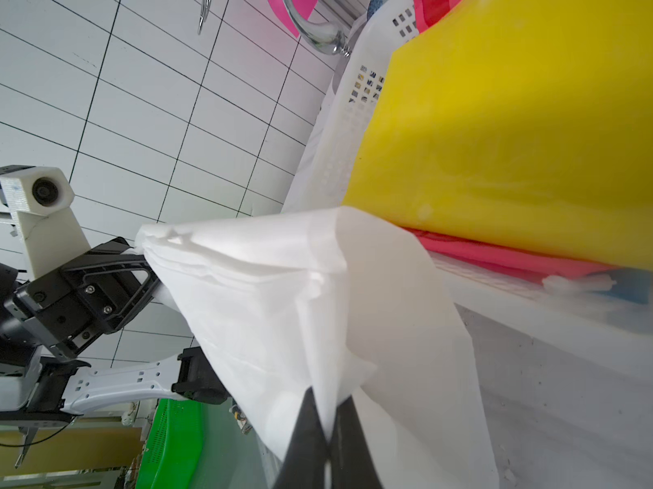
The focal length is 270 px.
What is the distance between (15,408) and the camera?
1.275 ft

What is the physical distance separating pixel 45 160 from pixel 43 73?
14.5 centimetres

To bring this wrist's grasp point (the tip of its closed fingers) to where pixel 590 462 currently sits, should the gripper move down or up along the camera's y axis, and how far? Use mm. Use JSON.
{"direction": "down", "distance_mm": 71}

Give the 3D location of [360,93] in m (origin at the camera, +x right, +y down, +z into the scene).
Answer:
(0.046, -0.188, 0.367)

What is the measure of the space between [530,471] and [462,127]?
9.05 inches

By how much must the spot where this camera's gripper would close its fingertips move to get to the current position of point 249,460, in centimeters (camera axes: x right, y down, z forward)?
(-14.1, 31.3, 40.1)

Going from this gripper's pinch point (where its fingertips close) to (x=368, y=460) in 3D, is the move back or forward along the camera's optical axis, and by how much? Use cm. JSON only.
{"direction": "back", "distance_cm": 3.3}

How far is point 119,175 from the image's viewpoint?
23.52 inches

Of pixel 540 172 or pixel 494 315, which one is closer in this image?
pixel 494 315

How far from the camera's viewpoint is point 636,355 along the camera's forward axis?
3.64 inches

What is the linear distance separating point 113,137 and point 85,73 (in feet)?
0.362

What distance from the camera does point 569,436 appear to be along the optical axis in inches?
6.77

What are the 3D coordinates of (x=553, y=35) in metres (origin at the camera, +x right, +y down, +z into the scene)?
(0.139, -0.120, 0.166)

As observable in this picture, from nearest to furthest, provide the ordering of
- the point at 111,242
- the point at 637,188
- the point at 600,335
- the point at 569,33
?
the point at 600,335 → the point at 637,188 → the point at 569,33 → the point at 111,242

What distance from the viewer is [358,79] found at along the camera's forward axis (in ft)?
1.189

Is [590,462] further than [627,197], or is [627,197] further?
[590,462]

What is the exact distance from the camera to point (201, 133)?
2.107 feet

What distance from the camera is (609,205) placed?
0.449 ft

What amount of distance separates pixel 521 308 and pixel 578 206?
73 mm

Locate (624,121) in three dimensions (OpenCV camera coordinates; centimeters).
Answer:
(14.7, -5.6, 13.3)

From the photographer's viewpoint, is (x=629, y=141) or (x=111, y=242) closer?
(x=629, y=141)

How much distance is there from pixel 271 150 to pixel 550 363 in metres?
0.683

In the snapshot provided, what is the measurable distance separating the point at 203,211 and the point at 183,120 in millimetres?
197

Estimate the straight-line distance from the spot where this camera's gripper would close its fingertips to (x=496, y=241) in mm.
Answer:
154

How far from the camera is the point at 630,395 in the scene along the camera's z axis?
0.156 meters

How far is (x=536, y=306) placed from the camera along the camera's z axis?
0.119 m

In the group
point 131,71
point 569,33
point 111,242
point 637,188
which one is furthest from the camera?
point 131,71
